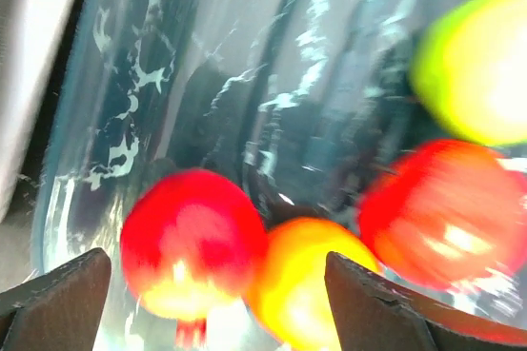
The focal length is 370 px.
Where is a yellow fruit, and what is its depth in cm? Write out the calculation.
Pixel: (468, 69)
Edge pixels: (468, 1), (468, 139)
Size in pixels = 139 - 1 = 138 px
Actual size ≈ 6.7 cm
Distance from the camera = focal length * actual size / size in pixels = 370 * 6.7 / 138 = 18.0 cm
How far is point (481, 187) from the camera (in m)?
0.174
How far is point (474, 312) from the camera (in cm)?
26.0
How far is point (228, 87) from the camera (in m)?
0.228
